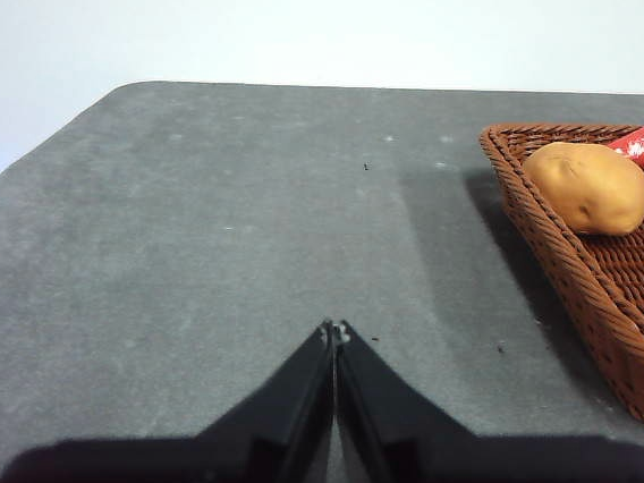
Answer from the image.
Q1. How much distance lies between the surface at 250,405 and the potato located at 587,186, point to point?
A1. They're about 32.8 centimeters apart.

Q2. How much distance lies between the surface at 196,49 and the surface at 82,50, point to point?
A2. They're about 15.5 centimeters apart.

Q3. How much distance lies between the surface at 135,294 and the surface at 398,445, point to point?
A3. They're about 30.3 centimeters apart.

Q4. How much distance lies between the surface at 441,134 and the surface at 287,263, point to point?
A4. They're about 30.8 centimeters apart.

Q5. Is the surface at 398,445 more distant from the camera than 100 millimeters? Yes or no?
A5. no

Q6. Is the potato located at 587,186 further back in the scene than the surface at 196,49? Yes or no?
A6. no

